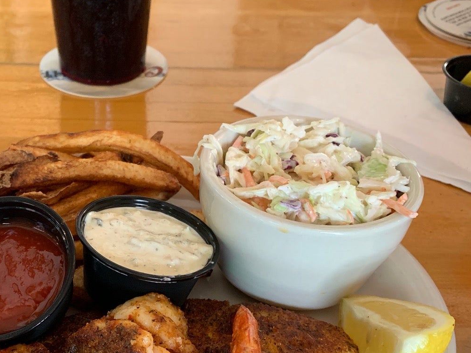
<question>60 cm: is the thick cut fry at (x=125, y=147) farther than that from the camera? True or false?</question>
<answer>False</answer>
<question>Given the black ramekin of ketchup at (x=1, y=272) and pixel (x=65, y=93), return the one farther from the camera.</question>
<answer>Pixel (x=65, y=93)</answer>
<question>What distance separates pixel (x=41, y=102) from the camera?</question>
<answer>Around 61.4 cm</answer>
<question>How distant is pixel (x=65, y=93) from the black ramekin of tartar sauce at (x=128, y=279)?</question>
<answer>Around 25.6 cm</answer>
